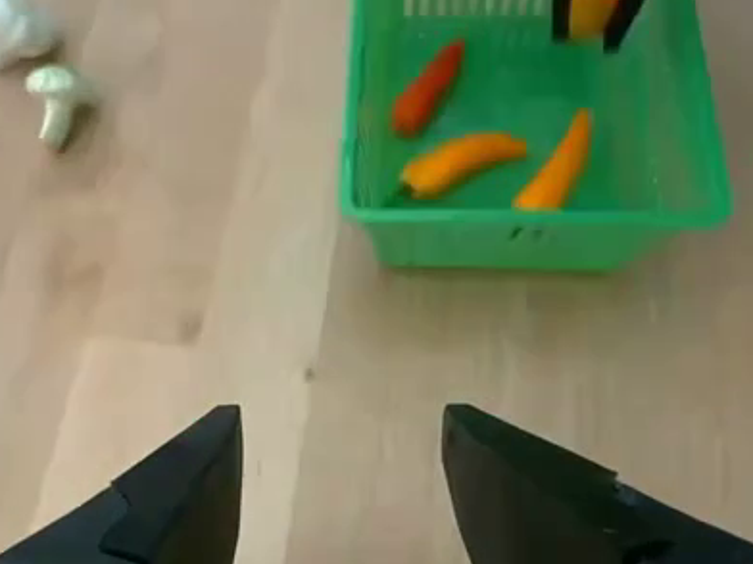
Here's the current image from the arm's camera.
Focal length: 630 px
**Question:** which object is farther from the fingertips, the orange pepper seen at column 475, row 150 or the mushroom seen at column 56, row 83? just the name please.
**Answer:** mushroom

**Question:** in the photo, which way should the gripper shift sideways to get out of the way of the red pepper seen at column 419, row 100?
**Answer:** left

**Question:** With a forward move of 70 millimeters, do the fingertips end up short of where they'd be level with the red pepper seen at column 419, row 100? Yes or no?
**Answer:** Yes.

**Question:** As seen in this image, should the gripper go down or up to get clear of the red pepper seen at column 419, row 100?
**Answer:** down

